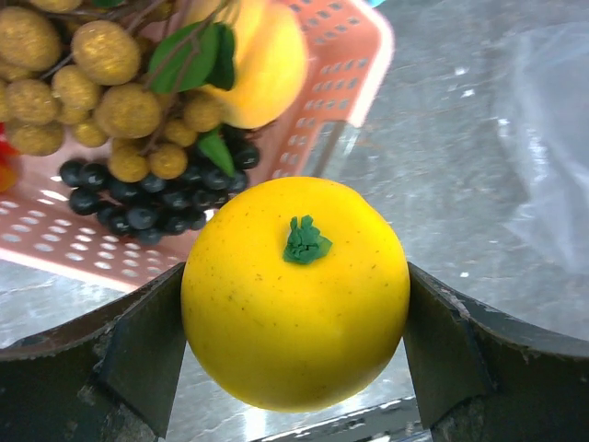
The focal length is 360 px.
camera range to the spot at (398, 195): 35.6 cm
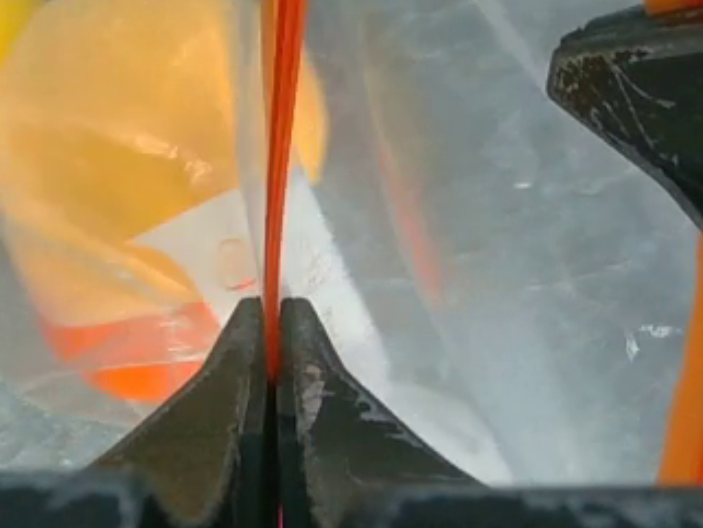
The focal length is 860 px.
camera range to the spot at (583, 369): 40.1 cm
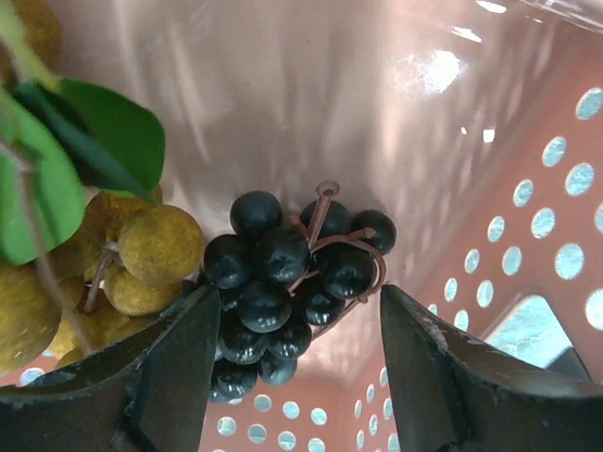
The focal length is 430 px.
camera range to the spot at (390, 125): 14.0 cm
